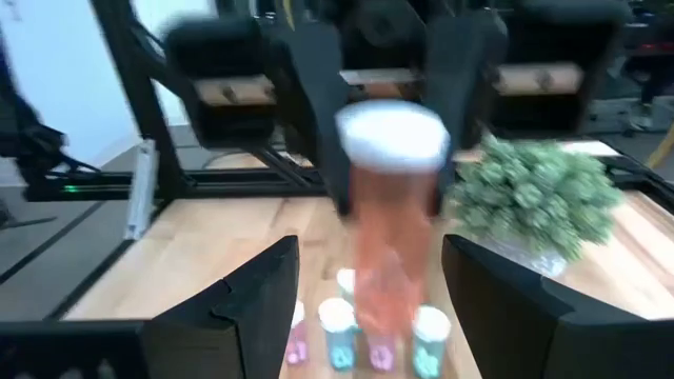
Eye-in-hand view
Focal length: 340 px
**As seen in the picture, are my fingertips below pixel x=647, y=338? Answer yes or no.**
no

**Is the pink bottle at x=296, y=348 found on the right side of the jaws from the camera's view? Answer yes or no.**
no

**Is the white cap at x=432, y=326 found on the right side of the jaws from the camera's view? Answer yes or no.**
yes

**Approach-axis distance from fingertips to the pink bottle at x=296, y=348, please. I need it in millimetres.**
134 millimetres

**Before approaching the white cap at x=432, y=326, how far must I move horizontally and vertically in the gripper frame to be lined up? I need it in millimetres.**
55 millimetres to the right, 129 millimetres down

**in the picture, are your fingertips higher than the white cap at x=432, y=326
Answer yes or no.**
yes

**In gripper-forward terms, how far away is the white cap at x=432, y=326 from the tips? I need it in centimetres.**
10.6 centimetres

